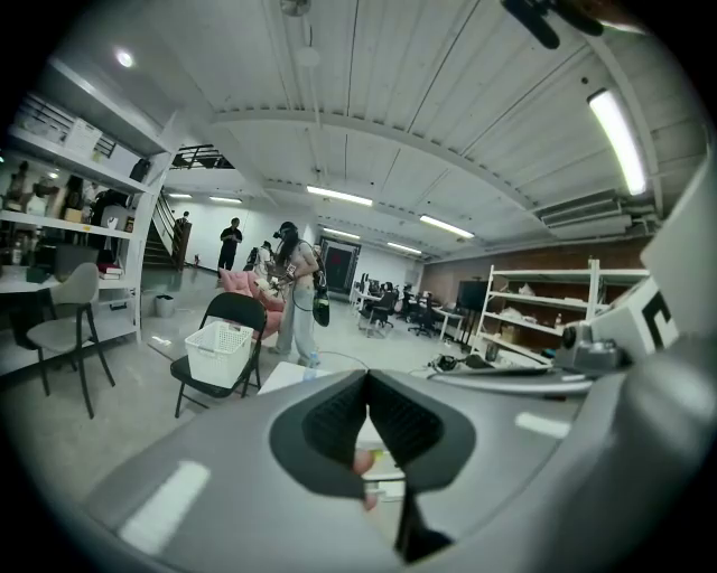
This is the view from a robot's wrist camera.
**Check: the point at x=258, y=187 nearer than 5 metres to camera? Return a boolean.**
true

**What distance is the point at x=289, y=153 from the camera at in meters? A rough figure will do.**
Its depth is about 2.3 metres.

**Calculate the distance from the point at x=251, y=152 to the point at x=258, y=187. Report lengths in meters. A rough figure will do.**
Roughly 1.0 metres in a straight line.

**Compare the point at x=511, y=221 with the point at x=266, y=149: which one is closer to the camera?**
Should be the point at x=266, y=149.

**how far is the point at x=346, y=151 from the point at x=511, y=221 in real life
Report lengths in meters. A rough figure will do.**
About 3.2 metres apart.

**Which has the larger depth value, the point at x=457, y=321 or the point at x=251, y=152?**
The point at x=457, y=321 lies farther out.

